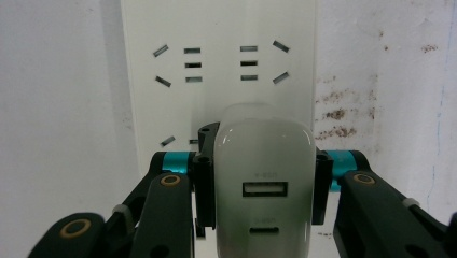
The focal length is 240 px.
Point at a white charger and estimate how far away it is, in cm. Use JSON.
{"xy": [264, 143], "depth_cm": 7.0}
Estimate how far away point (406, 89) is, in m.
0.133
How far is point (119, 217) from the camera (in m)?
0.065
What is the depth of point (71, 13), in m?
0.130
